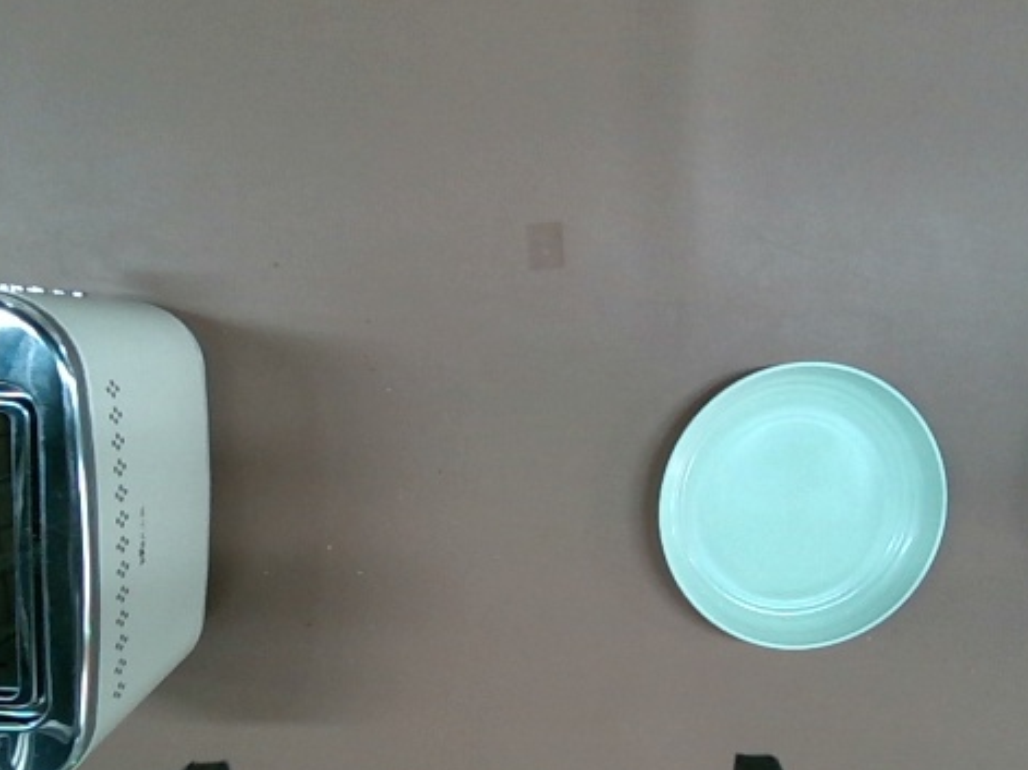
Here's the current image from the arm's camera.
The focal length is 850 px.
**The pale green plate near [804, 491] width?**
I'd estimate 0.198 metres.

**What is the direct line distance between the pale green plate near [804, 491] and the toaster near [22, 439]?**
That's roughly 0.466 metres.

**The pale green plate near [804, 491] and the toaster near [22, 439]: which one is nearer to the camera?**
Closer: the toaster

